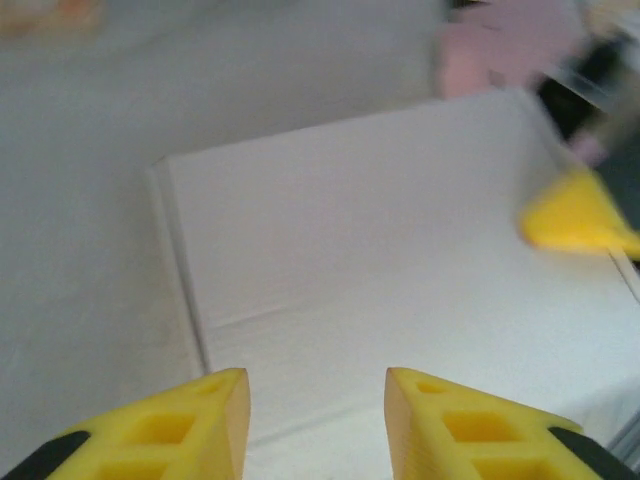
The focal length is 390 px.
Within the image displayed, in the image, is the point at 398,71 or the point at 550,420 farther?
the point at 398,71

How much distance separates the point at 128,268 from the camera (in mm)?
189

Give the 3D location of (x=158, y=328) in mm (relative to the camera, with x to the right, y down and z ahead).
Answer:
(-76, 43, 191)

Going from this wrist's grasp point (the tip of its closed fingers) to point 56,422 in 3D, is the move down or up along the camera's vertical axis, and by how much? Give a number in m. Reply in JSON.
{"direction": "down", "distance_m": 0.041}

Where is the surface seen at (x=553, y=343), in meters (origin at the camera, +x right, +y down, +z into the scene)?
(0.105, 0.045, 0.171)

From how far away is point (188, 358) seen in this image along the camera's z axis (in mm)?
196

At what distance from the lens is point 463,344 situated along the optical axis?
0.548 feet

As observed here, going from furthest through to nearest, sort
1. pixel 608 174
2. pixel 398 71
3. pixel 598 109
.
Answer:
pixel 398 71 → pixel 598 109 → pixel 608 174

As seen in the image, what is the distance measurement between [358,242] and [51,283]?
0.447ft

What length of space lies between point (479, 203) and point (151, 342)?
0.561 ft

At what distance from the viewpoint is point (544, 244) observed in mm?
182

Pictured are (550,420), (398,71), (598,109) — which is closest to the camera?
(550,420)

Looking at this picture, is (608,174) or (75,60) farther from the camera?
(75,60)

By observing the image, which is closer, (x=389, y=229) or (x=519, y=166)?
(x=389, y=229)

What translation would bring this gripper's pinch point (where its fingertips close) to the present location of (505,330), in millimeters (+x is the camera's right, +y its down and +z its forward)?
(83, 4, 78)

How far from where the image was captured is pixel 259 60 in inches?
10.05

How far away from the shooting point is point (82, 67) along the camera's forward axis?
19.5cm

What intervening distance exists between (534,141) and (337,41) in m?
0.17

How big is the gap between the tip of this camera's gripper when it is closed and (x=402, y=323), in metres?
0.08

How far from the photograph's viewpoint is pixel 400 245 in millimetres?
174

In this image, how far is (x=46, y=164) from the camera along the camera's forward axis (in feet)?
0.59

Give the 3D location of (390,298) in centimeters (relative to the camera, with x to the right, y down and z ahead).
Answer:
(3.2, 2.4, 16.7)

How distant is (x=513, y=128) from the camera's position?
202 mm

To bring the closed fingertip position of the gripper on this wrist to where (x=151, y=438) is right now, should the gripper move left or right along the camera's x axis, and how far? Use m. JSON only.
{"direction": "left", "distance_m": 0.031}

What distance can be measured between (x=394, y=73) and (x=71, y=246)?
10.74 inches

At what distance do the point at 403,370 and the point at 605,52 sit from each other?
9.16 inches

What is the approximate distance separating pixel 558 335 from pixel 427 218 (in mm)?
77
